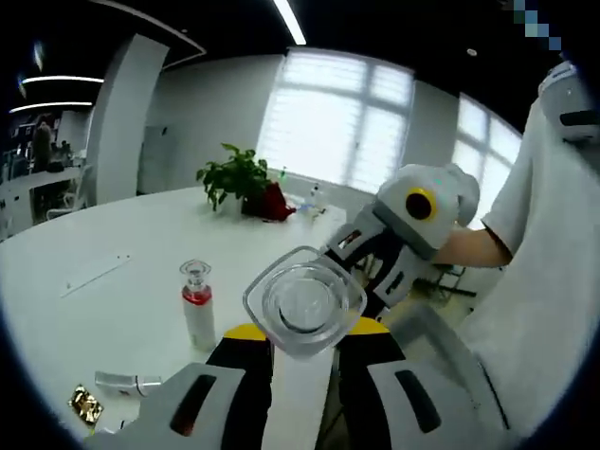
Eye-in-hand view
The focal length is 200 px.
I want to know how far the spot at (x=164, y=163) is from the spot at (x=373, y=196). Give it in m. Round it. It comes to 3.28 m.
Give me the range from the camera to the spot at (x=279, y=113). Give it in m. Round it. It's about 2.31 m away.
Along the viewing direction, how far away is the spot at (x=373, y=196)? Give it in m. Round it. Approximately 2.34 m.
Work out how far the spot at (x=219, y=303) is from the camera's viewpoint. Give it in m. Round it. Maybe 0.41 m.
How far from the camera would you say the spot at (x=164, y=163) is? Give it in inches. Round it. Its depth is about 107 in.
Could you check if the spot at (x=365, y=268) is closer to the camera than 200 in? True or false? true
